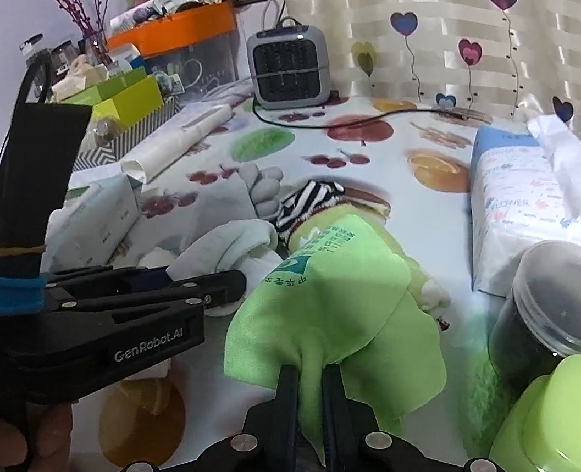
Is pixel (168,338) less than 5 cm away from where the picture was taken? Format: JSON
=> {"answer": false}
i need the depth for pixel (334,409)
(Unit: centimeters) Format: JSON
=> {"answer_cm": 8.5}
i need the depth for pixel (438,190)
(Unit: centimeters) Format: JSON
=> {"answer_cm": 28.4}
distance from pixel (438,190) to pixel (168,338) (centimeters)? Format: JSON
=> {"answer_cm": 25.7}
Please report the distance between the lens and pixel (396,439). (Unit: centimeters) Format: JSON
=> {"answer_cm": 6.9}
distance from camera to pixel (432,62) (centimeters)? Format: JSON
=> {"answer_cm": 50.1}
For this image, determine the depth of pixel (162,44). (Unit: centimeters) Format: JSON
=> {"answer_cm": 59.2}
How far from the camera would you say pixel (393,52) is (centimeters)? Format: JSON
=> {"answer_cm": 52.2}
